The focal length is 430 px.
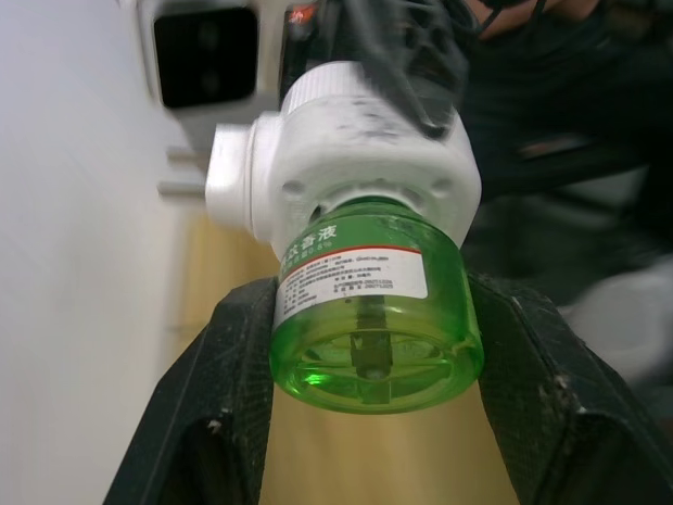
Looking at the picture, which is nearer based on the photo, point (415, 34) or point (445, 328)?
point (445, 328)

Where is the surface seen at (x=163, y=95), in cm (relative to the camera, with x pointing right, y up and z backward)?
(-6.4, 5.8, -15.7)

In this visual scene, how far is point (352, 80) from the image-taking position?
102 millimetres

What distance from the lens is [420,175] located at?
0.093 m

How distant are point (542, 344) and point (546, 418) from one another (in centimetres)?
1.0

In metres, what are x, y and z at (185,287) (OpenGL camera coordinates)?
(-0.172, -0.039, -0.487)

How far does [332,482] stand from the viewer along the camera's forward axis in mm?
306

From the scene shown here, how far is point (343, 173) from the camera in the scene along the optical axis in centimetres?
9.2

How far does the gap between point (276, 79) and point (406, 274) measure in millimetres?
132

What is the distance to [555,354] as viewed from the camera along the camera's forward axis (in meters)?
0.062

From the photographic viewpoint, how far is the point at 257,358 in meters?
0.071

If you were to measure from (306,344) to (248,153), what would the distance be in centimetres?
5.2

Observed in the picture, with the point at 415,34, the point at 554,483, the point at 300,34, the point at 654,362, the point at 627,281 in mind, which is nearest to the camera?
the point at 554,483

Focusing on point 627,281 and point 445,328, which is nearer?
point 445,328

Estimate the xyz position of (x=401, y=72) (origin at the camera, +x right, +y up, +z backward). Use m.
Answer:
(0.015, 0.041, -0.098)

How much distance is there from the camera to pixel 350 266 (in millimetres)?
75

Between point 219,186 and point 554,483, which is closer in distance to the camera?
point 554,483

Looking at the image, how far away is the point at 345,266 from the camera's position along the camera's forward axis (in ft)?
0.245

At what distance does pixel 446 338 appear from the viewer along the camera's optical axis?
0.234 ft

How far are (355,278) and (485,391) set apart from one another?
0.113 ft

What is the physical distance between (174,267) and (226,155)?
0.447 meters

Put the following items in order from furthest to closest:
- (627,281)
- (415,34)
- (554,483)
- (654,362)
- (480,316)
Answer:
(627,281), (654,362), (415,34), (480,316), (554,483)
